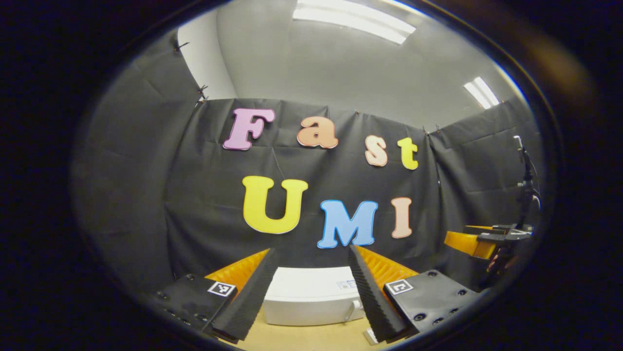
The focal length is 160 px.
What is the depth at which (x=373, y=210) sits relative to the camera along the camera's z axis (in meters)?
0.871

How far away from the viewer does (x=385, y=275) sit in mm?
73

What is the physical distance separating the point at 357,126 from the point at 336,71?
1446 mm

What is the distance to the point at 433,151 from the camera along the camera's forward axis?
3.475ft

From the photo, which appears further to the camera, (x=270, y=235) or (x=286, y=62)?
(x=286, y=62)

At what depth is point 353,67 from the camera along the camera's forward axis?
155.4 cm

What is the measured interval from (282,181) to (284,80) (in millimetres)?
2081

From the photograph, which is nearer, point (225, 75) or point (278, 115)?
point (278, 115)

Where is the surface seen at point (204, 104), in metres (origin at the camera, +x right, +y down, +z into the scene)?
(-0.831, -0.655, 0.863)

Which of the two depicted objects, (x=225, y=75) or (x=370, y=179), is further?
(x=225, y=75)

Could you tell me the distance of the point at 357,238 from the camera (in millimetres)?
809

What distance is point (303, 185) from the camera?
33.20 inches

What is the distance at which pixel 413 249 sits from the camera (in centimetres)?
79.9

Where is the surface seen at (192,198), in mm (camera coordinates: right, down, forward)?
(-654, 124, 666)

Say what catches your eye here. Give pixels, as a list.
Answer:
- closed microwave oven [311, 297]

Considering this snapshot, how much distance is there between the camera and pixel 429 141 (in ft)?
3.644

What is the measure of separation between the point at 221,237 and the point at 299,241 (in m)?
0.418

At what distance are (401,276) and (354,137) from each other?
1.042m
